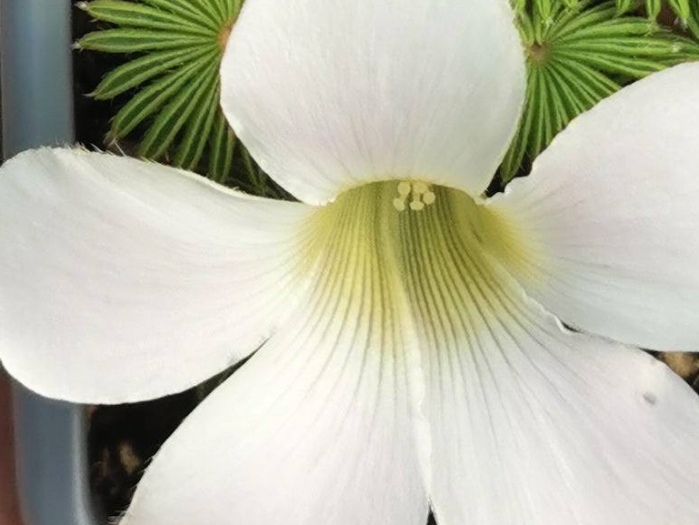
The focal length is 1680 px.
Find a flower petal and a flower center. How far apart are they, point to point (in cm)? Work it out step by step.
Flower petal: at (685, 207), depth ≈ 7.1 cm
Flower center: at (414, 258), depth ≈ 8.6 cm
Offset across the image ≈ 1.2 cm
Depth offset = 8.6 - 7.1 = 1.5 cm
Total distance = √(offset across the image² + depth offset²) = √(1.2² + 1.5²) = 1.9 cm
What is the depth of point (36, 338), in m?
0.072
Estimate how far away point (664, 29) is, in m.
0.089
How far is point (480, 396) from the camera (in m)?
0.079
